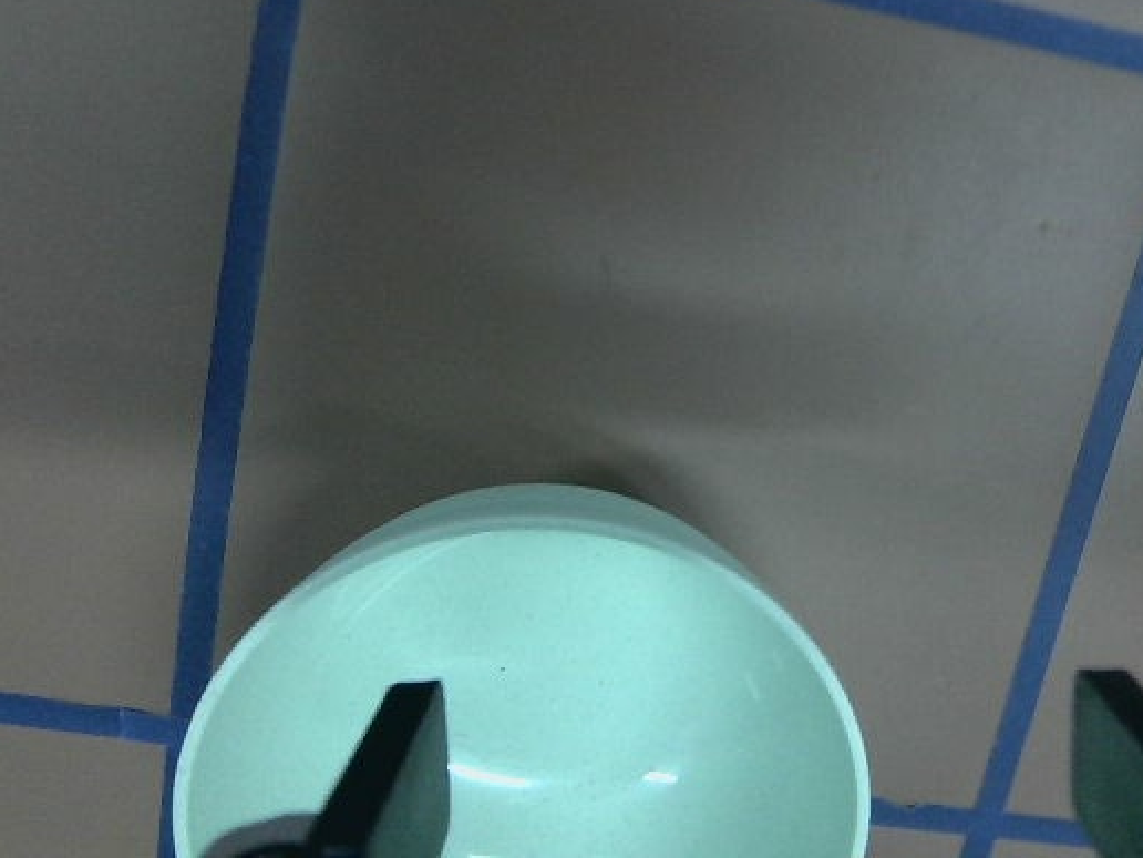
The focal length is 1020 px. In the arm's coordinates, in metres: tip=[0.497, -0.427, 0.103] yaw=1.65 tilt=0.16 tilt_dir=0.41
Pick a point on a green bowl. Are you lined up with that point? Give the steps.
Green bowl: at (523, 683)
Going straight down, the gripper lands at: (698, 444)
Gap right in the picture ~ -0.047 m
Gap up in the picture ~ -0.062 m
Picture right, in the arm's axes = (cos(yaw), sin(yaw)) = (cos(1.65), sin(1.65)) = (-0.079, 0.997)
Picture up, in the arm's axes = (-sin(yaw), cos(yaw)) = (-0.997, -0.079)
Move = gap right * picture right + gap up * picture up = -0.047 * (-0.079, 0.997) + (-0.062) * (-0.997, -0.079) = (0.066, -0.042) m
Target = tip + move = (0.497, -0.427) + (0.066, -0.042) = (0.563, -0.469) m
Distance to move = sqrt(0.066**2 + (-0.042)**2) = 0.078 m
Lined up (within 0.02 m)? 0.078 >= 0.02, so no
